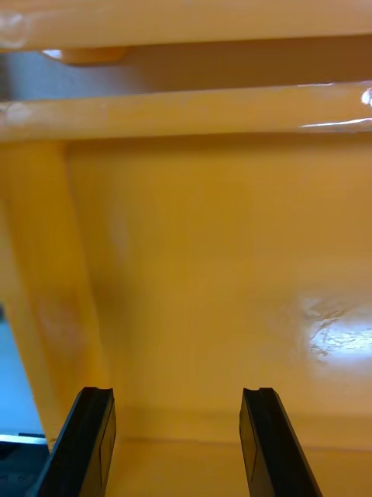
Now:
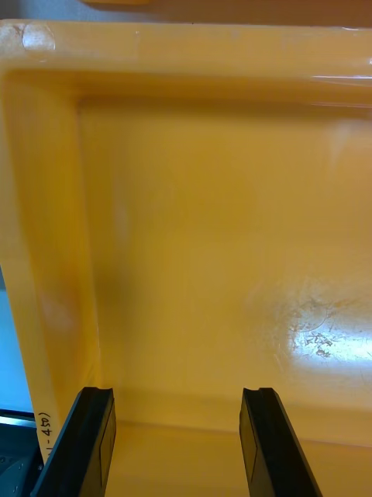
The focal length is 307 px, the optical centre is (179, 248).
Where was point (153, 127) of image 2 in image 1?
[136, 167]
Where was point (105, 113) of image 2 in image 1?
[91, 158]
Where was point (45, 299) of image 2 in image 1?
[45, 335]
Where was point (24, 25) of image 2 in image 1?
[7, 107]
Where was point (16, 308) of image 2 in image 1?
[20, 345]
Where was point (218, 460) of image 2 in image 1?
[224, 472]
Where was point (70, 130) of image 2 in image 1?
[59, 176]
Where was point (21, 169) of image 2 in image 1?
[14, 224]
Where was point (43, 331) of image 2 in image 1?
[46, 364]
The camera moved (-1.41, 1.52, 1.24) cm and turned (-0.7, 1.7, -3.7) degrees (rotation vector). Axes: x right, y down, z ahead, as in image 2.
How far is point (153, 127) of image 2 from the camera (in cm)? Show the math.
Same point in image 1: (136, 167)
Lens distortion: small
Without the rotation = (136, 167) rotated by (0.7, -1.7, 3.7) degrees = (132, 160)
Disparity in y = 160 - 127 = 33 px
Pixels from centre = 160 - 248 = -88 px
Depth = (focal length * move down - pixels from centre * move ahead) / disparity = (307 * 1.52 - (-88) * 1.24) / 33 = (466.64 - (-109.12)) / 33 = 575.76 / 33 = 17.4 cm
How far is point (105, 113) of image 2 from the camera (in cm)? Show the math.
Same point in image 1: (91, 158)
Lens distortion: small
Without the rotation = (91, 158) rotated by (0.7, -1.7, 3.7) degrees = (87, 147)
Disparity in y = 147 - 113 = 34 px
Pixels from centre = 147 - 248 = -101 px
Depth = (focal length * move down - pixels from centre * move ahead) / disparity = (307 * 1.52 - (-101) * 1.24) / 34 = (466.64 - (-125.24)) / 34 = 591.88 / 34 = 17.4 cm
